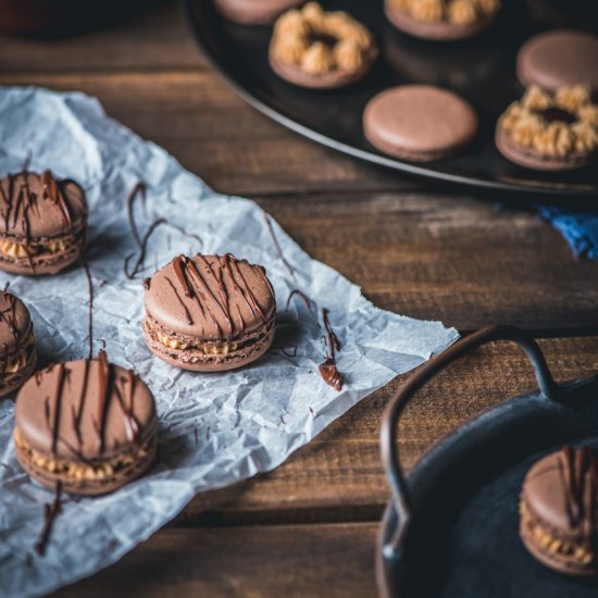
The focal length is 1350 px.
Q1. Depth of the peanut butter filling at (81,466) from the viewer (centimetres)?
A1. ~43.1 cm

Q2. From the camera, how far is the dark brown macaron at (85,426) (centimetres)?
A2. ~43.2 cm

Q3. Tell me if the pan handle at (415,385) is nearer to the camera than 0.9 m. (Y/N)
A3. Y

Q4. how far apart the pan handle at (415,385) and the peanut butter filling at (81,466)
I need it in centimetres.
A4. ~11.0 cm

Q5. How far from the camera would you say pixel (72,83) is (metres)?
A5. ~0.644 m

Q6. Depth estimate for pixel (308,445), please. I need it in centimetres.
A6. ~46.8 cm

